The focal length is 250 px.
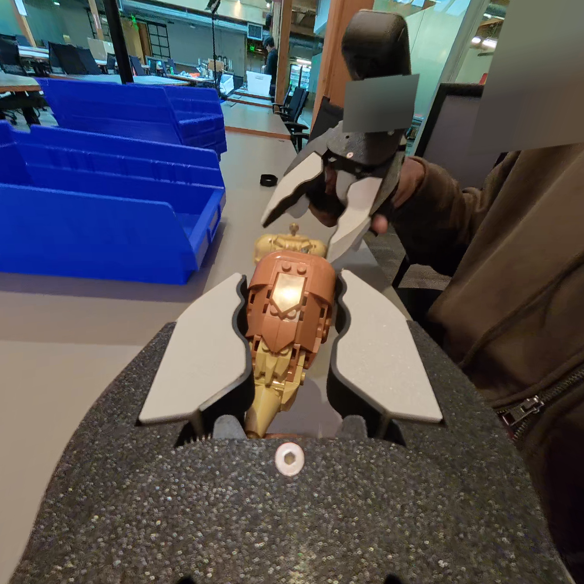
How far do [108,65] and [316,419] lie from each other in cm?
709.1

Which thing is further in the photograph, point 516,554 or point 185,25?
point 185,25

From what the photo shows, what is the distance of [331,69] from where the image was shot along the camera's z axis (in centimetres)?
127.3

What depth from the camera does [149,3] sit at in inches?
173.78

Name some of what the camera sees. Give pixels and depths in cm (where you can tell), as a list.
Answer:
- small black ring (268, 180)
- grey table (79, 331): 22.1 cm

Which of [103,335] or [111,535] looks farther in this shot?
[103,335]

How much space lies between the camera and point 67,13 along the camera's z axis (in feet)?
14.467

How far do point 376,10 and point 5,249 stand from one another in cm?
567.9

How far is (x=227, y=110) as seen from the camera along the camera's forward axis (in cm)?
208.2

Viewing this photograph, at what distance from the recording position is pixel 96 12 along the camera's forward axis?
14.530ft

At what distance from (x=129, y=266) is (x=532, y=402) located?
39.0 cm

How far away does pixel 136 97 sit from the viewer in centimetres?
45.9

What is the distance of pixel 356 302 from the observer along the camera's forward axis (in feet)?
0.332

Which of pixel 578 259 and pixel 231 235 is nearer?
pixel 578 259

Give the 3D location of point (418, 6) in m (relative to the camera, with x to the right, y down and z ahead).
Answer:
(1.550, -3.501, 3.005)

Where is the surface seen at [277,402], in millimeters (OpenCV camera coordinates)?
(-6, 49, 109)

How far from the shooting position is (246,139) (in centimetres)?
137.1

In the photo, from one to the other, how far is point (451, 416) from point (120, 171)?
48.8cm
